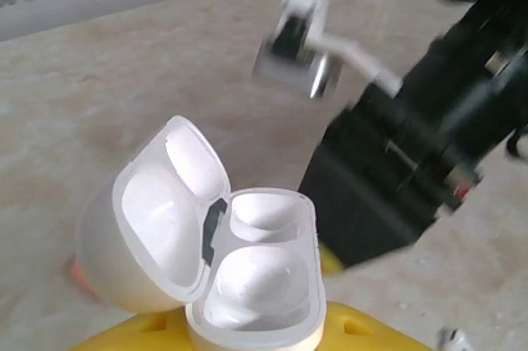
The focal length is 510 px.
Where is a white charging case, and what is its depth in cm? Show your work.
Pixel: (165, 238)
Edges: (106, 184), (322, 324)
Size in pixels = sqrt((322 - 106)**2 + (324 - 184)**2) = 257 px
Real size ~ 3.6 cm
Depth = focal length * real size / size in pixels = 510 * 3.6 / 257 = 7.1 cm
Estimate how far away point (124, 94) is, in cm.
56.2
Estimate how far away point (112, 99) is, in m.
0.553
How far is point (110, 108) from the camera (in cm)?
54.3
